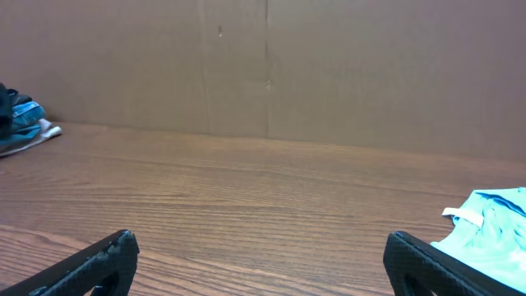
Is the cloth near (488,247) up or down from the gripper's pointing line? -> Down.
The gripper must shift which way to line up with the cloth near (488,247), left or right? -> Right!
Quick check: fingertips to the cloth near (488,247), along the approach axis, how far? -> 178 mm forward.
